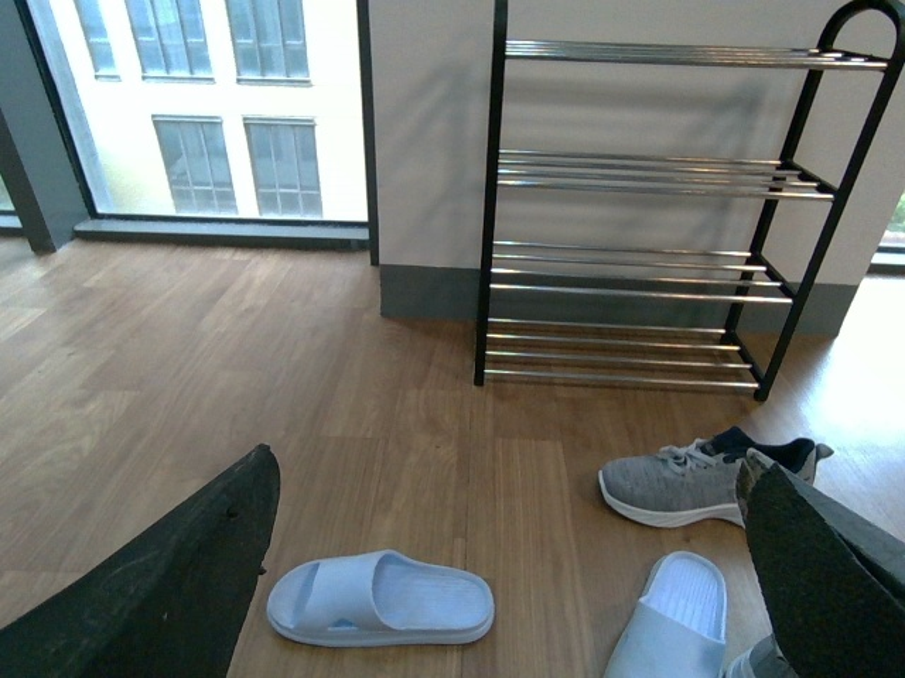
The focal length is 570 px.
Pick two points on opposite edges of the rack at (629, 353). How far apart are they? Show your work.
Actual size ≈ 47.3 cm
Opposite edges: (487, 181), (846, 201)
Size in pixels = √((846 - 487)² + (201 - 181)²) = 360 px
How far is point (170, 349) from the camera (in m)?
1.050
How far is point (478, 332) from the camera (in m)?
0.946
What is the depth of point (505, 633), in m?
0.595
